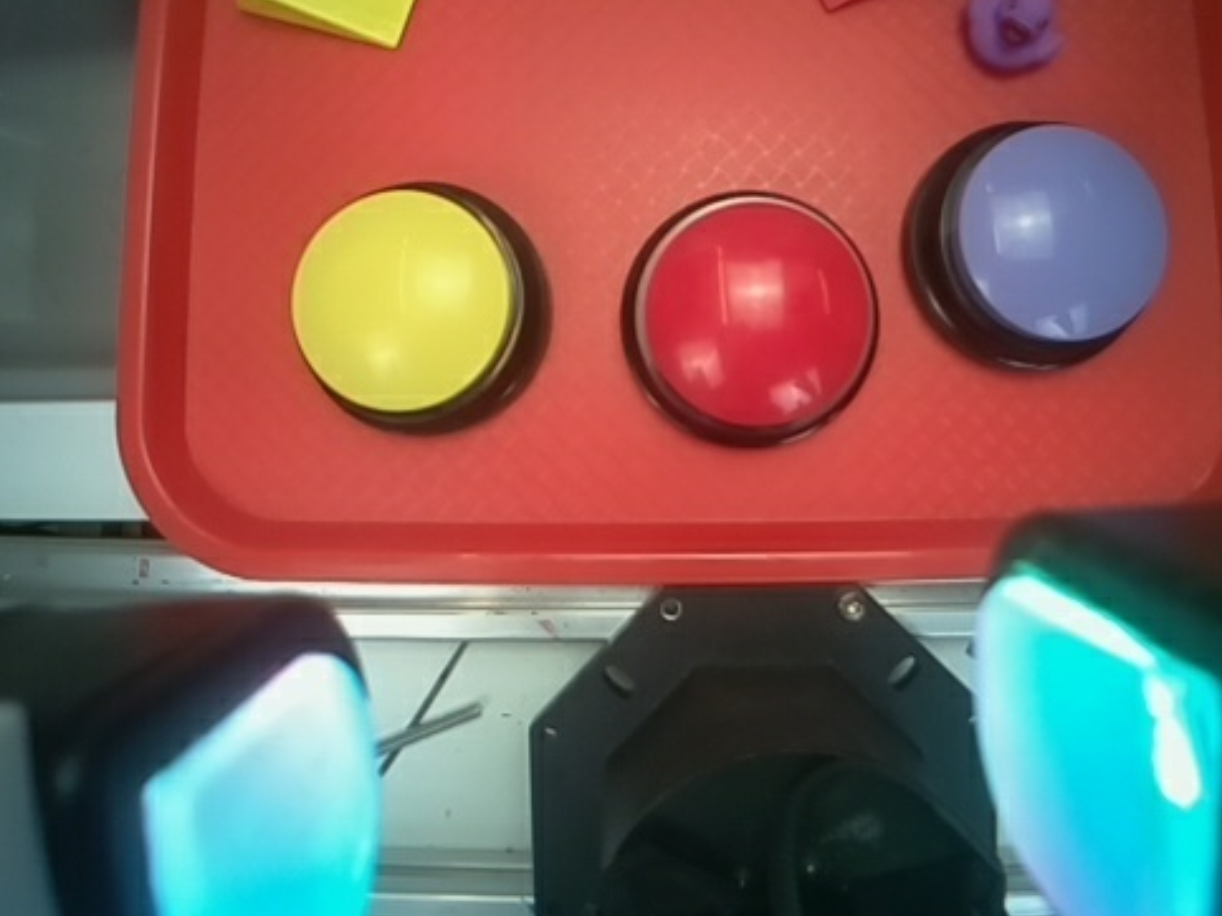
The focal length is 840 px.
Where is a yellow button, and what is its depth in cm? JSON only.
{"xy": [416, 304], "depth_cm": 27.0}
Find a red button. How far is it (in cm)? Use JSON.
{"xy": [750, 317], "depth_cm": 27.1}
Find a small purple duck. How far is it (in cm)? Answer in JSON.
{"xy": [1010, 29], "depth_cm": 29.2}
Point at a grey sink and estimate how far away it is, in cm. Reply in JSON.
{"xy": [18, 183], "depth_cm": 31.5}
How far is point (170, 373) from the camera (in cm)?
29.4
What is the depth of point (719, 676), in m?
0.264
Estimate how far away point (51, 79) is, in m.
0.318
